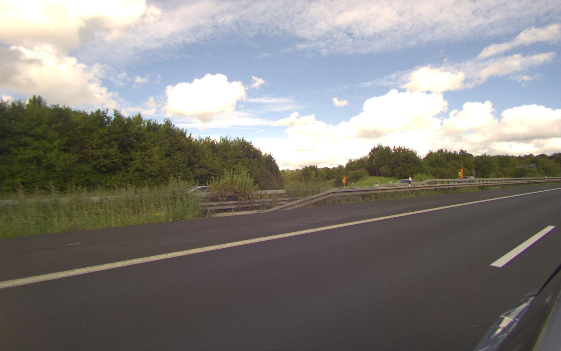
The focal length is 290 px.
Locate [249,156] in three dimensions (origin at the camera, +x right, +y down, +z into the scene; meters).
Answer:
(-6.05, -3.28, 63.65)

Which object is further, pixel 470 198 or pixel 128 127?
pixel 128 127

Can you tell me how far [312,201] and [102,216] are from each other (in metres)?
8.20

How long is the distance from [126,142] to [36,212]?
36.3 m

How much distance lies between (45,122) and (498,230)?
143 feet

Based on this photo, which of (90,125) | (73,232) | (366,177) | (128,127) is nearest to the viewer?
(73,232)

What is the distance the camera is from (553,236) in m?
6.98

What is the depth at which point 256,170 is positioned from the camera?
6155 centimetres

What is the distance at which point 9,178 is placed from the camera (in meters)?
30.4

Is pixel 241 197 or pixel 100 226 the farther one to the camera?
pixel 241 197

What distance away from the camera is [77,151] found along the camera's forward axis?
37.4m

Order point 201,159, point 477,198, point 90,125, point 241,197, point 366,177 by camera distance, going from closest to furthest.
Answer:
point 241,197 → point 477,198 → point 90,125 → point 201,159 → point 366,177

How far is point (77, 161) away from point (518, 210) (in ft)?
145

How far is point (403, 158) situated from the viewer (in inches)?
2853

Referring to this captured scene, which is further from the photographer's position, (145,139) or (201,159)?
(201,159)

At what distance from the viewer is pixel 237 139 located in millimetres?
61823

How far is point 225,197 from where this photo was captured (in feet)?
41.5

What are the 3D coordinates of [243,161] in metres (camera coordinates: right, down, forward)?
(-6.88, -2.06, 60.80)

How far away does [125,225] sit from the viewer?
7839 millimetres

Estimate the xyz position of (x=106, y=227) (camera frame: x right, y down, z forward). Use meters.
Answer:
(-5.02, 1.57, 8.55)

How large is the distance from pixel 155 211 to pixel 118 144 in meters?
36.9

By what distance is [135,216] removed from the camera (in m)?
9.89

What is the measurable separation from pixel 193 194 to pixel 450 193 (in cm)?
1924
